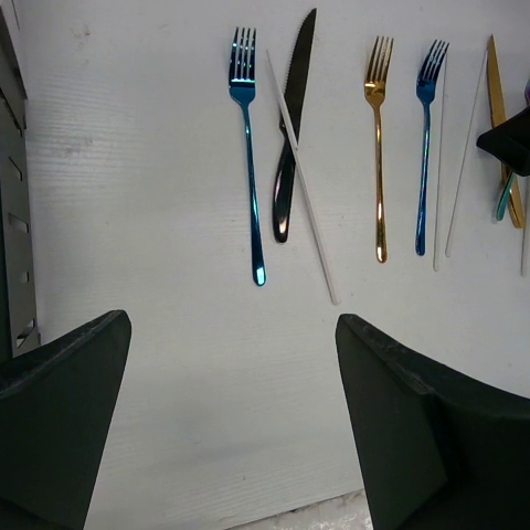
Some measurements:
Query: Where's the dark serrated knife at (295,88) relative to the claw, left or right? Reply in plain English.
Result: Relative to the gripper, the dark serrated knife at (295,88) is on the right.
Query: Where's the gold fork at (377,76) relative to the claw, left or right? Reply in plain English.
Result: Relative to the gripper, the gold fork at (377,76) is on the right.
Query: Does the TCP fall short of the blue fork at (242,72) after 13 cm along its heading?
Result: yes
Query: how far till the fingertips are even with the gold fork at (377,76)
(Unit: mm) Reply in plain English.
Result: For the fingertips to be even with the gold fork at (377,76), the arm must advance 325 mm.
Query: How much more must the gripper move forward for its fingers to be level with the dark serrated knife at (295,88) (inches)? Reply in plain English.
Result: The fingertips would come level with the dark serrated knife at (295,88) after a forward move of 11.3 in.
